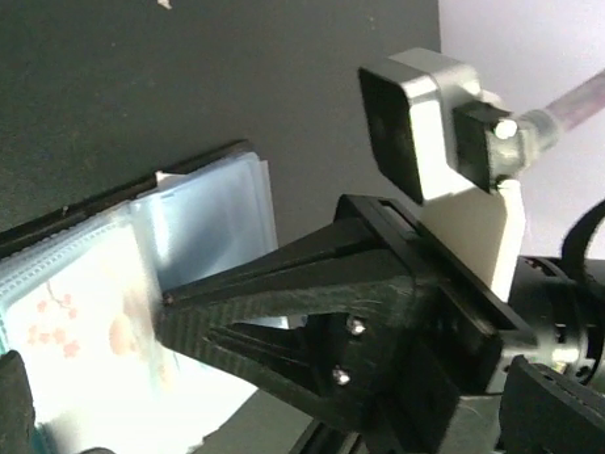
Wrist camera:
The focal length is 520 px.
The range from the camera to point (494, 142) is 140 millimetres.
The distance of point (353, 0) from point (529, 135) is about 249 millimetres.
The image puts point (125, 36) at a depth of 163 millimetres.
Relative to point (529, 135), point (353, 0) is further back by 211 millimetres.
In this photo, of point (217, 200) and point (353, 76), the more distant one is point (353, 76).
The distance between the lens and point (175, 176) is 181 millimetres.
